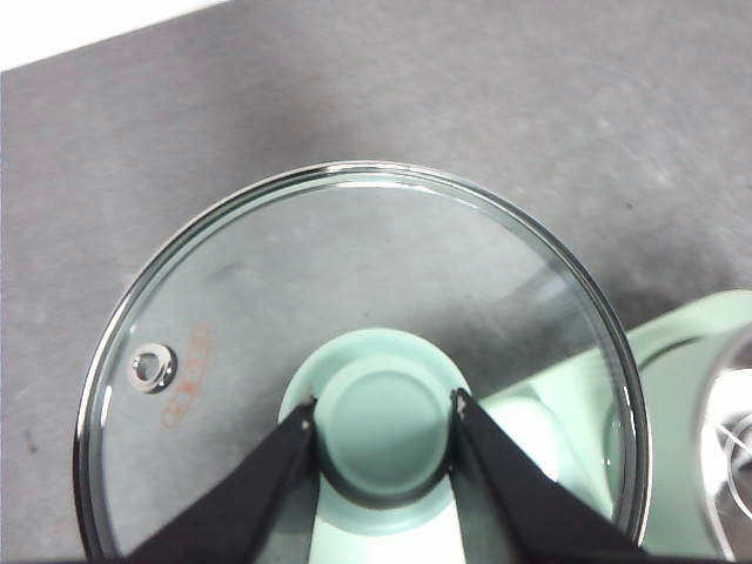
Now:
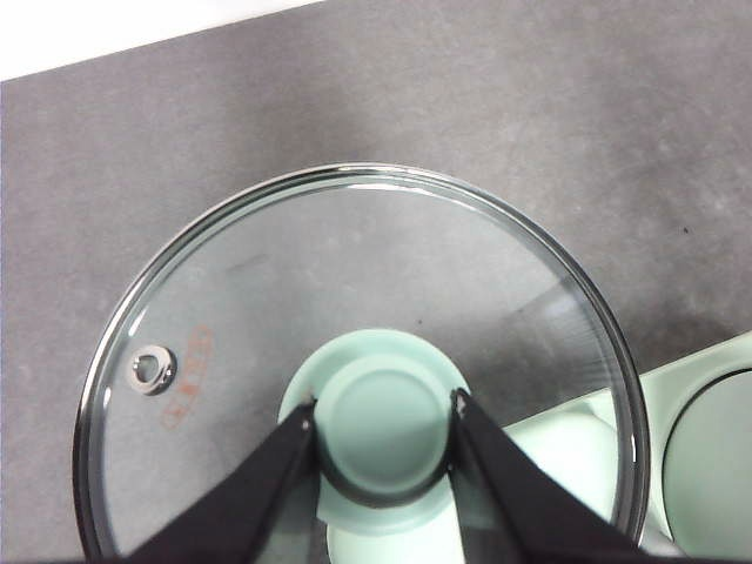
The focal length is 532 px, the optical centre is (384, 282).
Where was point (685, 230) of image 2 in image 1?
[628, 206]
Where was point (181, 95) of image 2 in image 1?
[107, 100]
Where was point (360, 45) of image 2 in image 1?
[290, 37]
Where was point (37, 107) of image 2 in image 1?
out of view
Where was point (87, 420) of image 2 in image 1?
moved
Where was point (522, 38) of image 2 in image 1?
[456, 20]
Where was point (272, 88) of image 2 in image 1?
[201, 87]
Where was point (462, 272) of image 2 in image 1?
[406, 262]
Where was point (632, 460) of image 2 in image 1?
moved
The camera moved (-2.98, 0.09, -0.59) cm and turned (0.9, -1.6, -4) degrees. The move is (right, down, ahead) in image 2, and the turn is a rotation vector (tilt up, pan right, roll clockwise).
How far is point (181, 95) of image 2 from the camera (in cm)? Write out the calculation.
Same point in image 1: (107, 100)
Lens distortion: small
Without the rotation = (107, 100) rotated by (-0.9, 1.6, 4) degrees = (140, 94)
Disparity in x = 140 - 181 = -41 px
Pixels from centre = 140 - 384 = -244 px
Depth = (focal length * move right - pixels from centre * move ahead) / disparity = (532 * (-2.98) - (-244) * (-0.59)) / (-41) = (-1585.36 - 143.96) / (-41) = -1729.32 / (-41) = 42.2 cm
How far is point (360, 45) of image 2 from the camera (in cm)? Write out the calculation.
Same point in image 1: (290, 37)
Lens distortion: small
Without the rotation = (290, 37) rotated by (-0.9, 1.6, 4) degrees = (323, 43)
Disparity in x = 323 - 360 = -37 px
Pixels from centre = 323 - 384 = -61 px
Depth = (focal length * move right - pixels from centre * move ahead) / disparity = (532 * (-2.98) - (-61) * (-0.59)) / (-37) = (-1585.36 - 35.99) / (-37) = -1621.35 / (-37) = 43.8 cm
